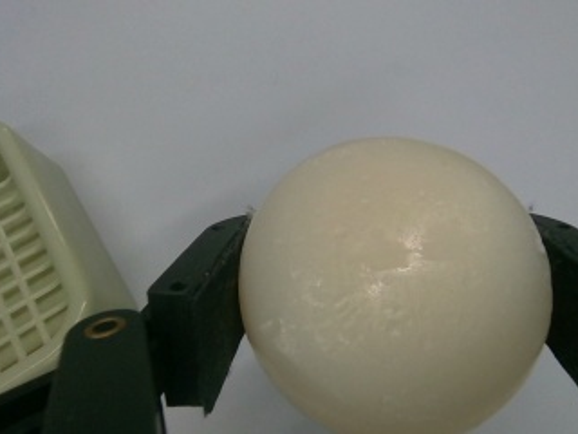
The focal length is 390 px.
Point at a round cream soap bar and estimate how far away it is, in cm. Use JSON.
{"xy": [396, 293], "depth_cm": 6.9}
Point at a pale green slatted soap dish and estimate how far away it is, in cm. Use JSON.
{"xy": [40, 275], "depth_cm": 15.1}
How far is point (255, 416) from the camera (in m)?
0.144
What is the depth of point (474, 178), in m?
0.081
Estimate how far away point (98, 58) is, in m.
0.228
